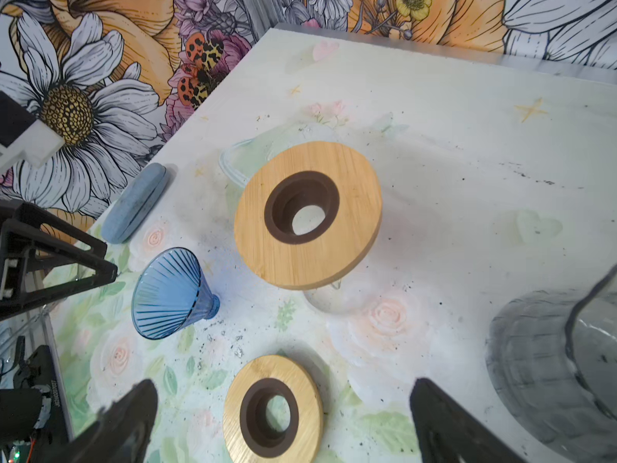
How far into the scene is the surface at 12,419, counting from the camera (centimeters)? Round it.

roughly 27 centimeters

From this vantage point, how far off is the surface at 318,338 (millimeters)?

roughly 277 millimeters

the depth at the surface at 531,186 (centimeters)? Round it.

roughly 28 centimeters

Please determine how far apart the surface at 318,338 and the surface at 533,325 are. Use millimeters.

roughly 174 millimeters

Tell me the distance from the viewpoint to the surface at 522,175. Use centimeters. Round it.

roughly 29 centimeters

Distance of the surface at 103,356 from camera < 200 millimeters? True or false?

false

